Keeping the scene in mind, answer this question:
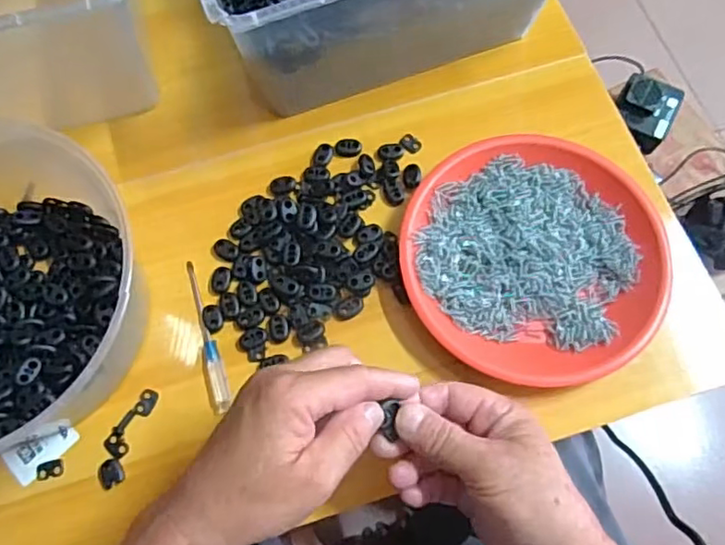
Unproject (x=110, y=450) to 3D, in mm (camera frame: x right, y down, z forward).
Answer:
(-180, 127, 428)

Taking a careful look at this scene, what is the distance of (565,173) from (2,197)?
1.515ft

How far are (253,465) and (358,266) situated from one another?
7.94 inches

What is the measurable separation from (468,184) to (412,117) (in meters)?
0.09

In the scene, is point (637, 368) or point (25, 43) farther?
point (25, 43)

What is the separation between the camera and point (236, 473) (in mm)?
296

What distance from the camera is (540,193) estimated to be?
47.4 centimetres

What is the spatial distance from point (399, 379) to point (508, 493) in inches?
3.30

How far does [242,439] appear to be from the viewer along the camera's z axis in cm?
30.3

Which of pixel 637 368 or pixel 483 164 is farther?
pixel 483 164

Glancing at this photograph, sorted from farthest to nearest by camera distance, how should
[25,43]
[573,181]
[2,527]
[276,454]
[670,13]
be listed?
[670,13] → [25,43] → [573,181] → [2,527] → [276,454]

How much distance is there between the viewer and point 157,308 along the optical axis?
0.46 meters

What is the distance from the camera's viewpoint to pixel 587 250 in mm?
460

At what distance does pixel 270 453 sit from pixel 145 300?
0.22 metres

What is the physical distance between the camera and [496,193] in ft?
1.57

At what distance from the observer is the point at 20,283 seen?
0.46 meters

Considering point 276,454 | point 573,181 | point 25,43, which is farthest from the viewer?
point 25,43

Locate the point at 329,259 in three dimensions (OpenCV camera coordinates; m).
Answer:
(-0.026, -0.010, 0.464)

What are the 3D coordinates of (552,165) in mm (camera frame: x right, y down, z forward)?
(153, -86, 485)

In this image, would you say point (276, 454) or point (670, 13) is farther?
point (670, 13)

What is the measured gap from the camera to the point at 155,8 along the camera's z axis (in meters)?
0.57

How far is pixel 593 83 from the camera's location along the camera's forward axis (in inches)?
20.93

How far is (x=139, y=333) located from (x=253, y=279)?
0.310ft
